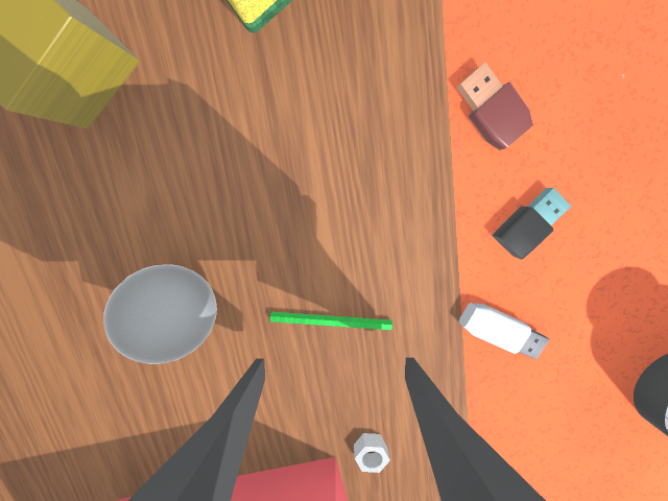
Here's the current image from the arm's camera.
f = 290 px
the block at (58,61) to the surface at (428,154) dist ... 135 mm.
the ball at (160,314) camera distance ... 102 mm.
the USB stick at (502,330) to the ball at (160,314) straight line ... 143 mm.
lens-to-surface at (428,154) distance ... 125 mm.
